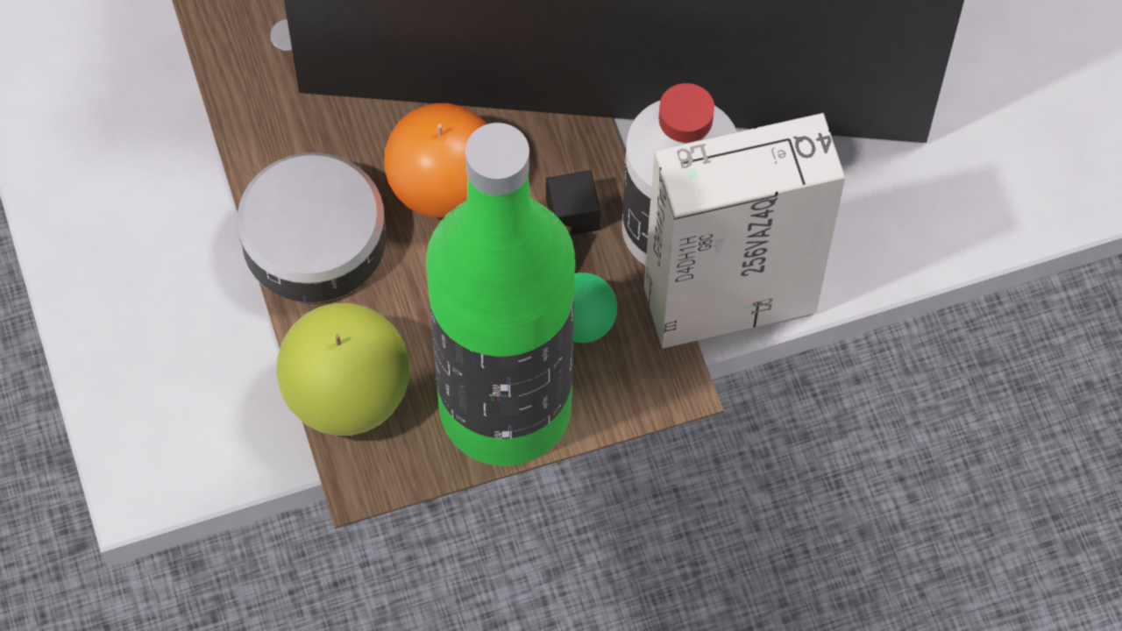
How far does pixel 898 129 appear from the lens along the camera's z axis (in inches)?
63.26

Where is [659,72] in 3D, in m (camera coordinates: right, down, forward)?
(0.058, -0.142, 1.571)

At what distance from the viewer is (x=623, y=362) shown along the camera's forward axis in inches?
61.25

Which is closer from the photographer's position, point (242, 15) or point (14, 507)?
point (242, 15)

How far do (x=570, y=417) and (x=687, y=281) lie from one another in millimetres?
115

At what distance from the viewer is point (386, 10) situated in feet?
5.038

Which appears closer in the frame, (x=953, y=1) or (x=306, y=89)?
(x=953, y=1)

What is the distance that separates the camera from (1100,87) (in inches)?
64.54

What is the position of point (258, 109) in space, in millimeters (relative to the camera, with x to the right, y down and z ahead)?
(-183, -125, 1626)

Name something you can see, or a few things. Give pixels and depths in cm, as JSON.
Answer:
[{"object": "ball", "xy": [592, 308], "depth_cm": 152.9}, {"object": "block", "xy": [574, 201], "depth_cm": 157.0}]

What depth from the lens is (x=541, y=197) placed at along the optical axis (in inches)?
63.05

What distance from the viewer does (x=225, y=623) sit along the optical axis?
7.952 feet

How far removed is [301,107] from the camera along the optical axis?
1.627 meters

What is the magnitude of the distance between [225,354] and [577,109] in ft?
0.847

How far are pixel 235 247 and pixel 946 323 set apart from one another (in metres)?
1.117

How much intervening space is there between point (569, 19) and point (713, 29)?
0.268ft

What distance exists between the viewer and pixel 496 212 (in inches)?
51.06

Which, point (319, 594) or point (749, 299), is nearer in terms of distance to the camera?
point (749, 299)
